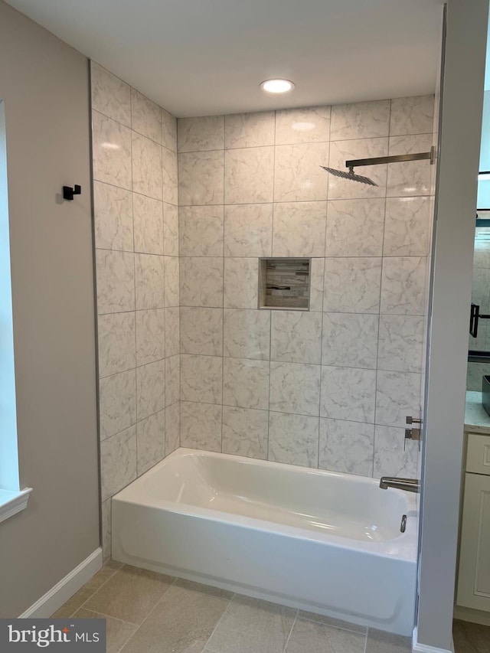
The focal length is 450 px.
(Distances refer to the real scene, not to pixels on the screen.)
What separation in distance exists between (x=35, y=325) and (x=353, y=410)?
5.99 feet

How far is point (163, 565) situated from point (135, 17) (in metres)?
2.58

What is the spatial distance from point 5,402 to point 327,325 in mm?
1762

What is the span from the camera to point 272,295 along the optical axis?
295cm

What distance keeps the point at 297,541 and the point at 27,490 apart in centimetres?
123

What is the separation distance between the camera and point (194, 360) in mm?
3076

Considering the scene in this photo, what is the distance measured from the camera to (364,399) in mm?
2691

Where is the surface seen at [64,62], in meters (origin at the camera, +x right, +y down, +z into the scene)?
(-0.80, -1.17, 1.99)

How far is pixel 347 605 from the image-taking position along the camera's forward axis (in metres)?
2.06

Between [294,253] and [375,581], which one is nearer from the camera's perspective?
[375,581]

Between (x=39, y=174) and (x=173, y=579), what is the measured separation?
82.6 inches

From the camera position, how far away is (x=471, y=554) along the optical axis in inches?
79.8

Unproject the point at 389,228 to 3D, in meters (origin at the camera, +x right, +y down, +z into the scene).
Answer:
(0.83, -0.56, 2.56)

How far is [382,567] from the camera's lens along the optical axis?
6.52 feet

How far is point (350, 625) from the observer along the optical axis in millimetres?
2066

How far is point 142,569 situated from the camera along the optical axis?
7.99 ft

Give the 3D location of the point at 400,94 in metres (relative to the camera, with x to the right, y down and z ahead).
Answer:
(0.85, -1.27, 2.45)

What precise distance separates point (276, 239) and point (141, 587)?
2072 millimetres

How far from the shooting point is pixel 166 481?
2816mm

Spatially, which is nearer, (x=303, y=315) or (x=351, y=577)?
(x=351, y=577)

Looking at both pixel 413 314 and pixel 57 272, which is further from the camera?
pixel 413 314
